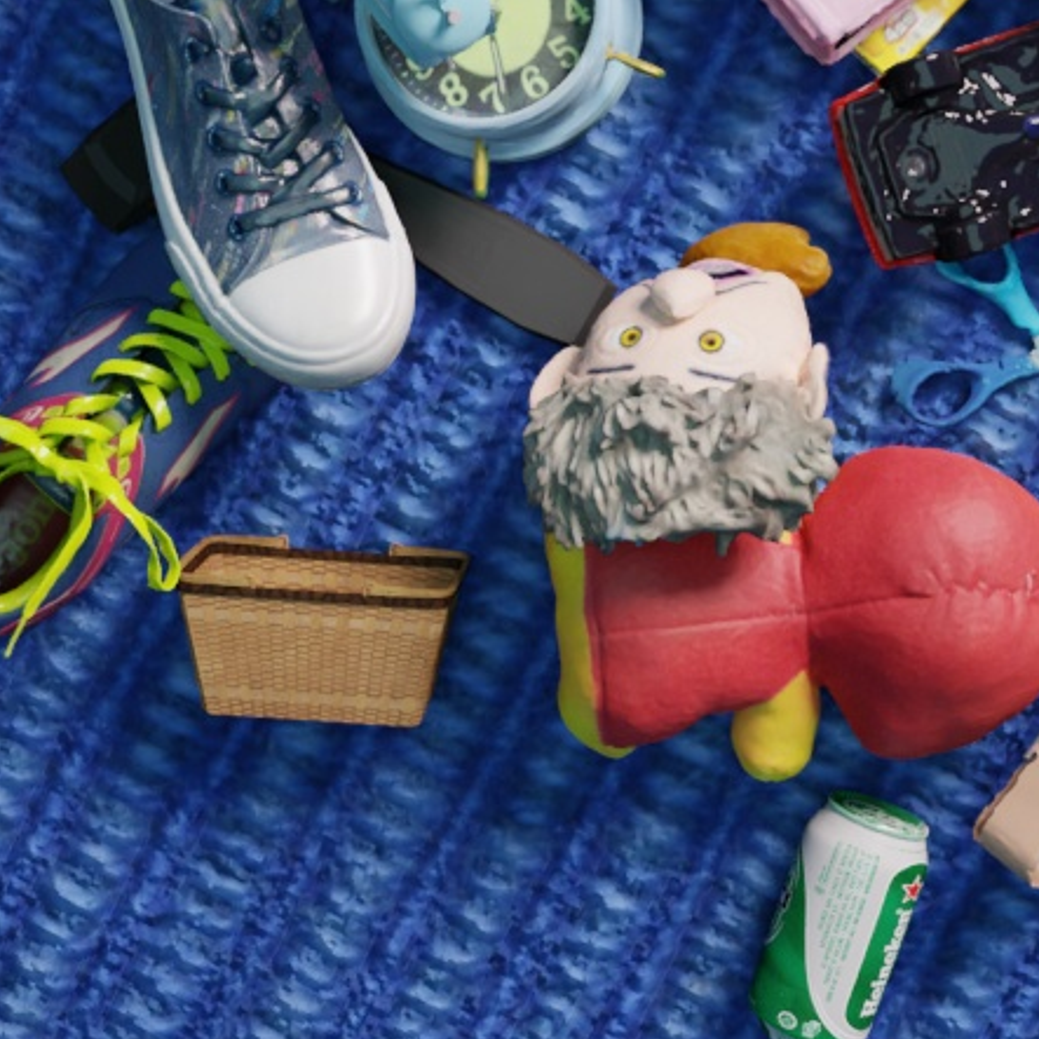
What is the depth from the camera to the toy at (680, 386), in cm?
83.0
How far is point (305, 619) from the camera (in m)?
0.852
